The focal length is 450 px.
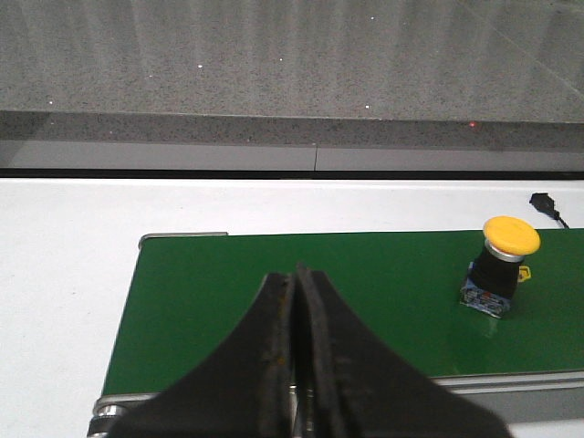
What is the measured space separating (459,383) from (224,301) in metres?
0.182

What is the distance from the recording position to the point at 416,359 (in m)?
0.323

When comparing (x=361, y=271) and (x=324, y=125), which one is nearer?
(x=361, y=271)

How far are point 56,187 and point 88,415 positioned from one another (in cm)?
32.4

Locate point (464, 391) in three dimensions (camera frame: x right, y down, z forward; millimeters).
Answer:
(123, 137, 323)

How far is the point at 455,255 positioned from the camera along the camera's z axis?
0.409 metres

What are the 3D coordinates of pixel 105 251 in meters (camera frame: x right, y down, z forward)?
(-0.204, 0.057, 0.489)

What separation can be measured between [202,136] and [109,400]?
0.347 m

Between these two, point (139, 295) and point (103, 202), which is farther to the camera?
point (103, 202)

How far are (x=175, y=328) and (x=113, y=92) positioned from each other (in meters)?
0.368

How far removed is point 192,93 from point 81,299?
0.291 metres

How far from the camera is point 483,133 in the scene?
0.574 metres

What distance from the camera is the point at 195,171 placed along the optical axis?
611 millimetres

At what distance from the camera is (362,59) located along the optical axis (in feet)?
2.336

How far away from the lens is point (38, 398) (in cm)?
35.7

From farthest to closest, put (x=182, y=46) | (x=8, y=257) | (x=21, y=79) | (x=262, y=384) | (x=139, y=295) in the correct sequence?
(x=182, y=46) → (x=21, y=79) → (x=8, y=257) → (x=139, y=295) → (x=262, y=384)

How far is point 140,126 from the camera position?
0.555 meters

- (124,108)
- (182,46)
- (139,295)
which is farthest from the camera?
(182,46)

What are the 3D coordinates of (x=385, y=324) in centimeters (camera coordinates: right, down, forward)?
(7.1, 9.7, 34.6)

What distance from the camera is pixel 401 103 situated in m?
0.591

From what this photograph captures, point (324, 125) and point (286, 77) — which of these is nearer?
point (324, 125)

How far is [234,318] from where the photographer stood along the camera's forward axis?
1.131ft

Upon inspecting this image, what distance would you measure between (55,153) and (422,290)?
1.574ft
